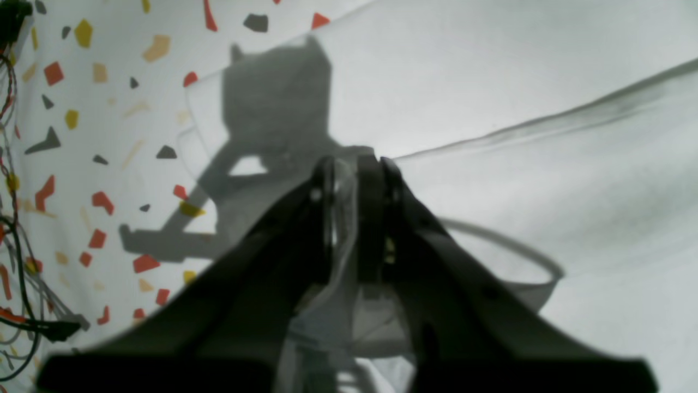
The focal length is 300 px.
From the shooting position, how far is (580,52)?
0.105 m

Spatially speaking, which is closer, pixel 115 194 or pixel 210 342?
pixel 210 342

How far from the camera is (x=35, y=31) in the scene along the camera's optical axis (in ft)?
0.452

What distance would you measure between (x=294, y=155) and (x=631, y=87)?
12.8cm

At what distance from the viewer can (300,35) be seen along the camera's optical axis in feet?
0.396

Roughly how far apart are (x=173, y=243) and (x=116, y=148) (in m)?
0.053

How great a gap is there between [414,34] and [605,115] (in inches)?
3.01

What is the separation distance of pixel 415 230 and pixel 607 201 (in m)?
0.083

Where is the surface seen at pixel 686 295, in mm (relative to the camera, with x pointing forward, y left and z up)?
(110, -127, -37)

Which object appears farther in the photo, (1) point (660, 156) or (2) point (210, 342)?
(1) point (660, 156)

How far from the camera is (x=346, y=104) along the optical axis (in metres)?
0.122

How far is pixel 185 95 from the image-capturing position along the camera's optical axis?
0.133 meters

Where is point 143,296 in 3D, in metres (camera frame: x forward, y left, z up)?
(0.151, 0.109, -0.050)

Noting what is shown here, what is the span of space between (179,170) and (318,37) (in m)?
0.087

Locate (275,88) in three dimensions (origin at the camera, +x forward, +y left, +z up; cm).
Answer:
(12.5, 3.4, 4.7)

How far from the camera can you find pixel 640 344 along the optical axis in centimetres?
11.5

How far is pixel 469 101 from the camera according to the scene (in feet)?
0.374

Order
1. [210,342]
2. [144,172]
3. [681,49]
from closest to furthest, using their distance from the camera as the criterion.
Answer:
[210,342]
[681,49]
[144,172]

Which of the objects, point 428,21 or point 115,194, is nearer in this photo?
point 428,21

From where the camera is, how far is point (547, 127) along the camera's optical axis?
11.1cm

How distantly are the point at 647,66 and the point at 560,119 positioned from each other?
33mm

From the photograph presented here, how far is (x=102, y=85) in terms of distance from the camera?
138 mm

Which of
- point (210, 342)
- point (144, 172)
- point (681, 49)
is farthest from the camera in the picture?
point (144, 172)
